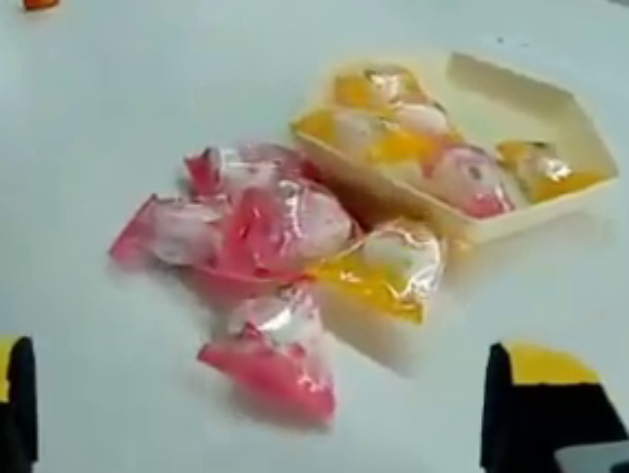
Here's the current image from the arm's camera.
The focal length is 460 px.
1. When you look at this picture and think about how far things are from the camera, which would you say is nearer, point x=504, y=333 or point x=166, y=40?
point x=504, y=333
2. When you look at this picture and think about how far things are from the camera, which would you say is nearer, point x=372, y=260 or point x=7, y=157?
point x=372, y=260
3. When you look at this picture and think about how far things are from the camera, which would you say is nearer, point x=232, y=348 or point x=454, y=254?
point x=232, y=348
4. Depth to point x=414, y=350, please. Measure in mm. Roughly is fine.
185
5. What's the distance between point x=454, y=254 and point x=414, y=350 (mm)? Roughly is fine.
63
